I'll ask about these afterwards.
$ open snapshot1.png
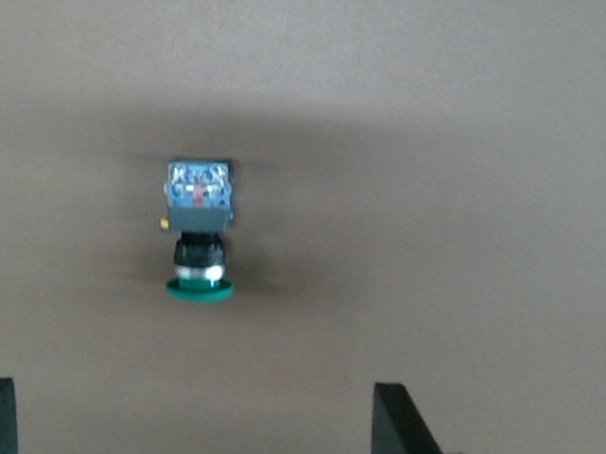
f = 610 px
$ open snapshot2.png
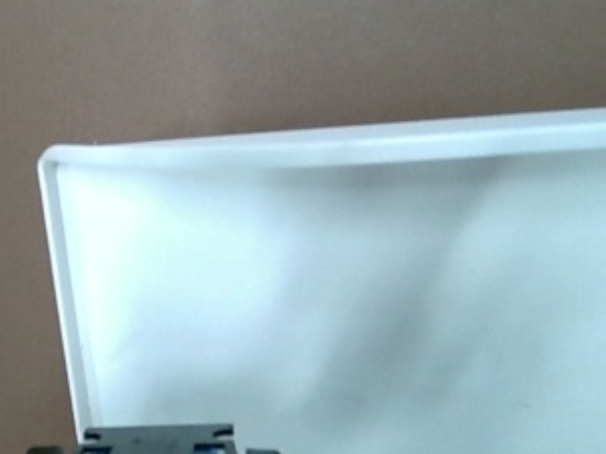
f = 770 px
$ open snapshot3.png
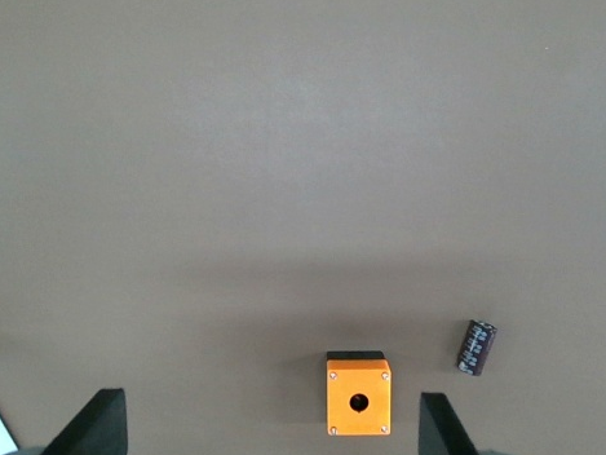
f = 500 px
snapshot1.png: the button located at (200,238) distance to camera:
13.2 inches.
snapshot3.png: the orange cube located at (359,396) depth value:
22.9 inches.
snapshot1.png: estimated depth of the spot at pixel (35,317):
14.4 inches.
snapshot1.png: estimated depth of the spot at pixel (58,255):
14.1 inches.
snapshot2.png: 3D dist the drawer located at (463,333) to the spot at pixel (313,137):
3.3 inches.
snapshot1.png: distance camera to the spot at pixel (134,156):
13.6 inches.
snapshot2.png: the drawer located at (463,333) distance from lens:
10.6 inches.
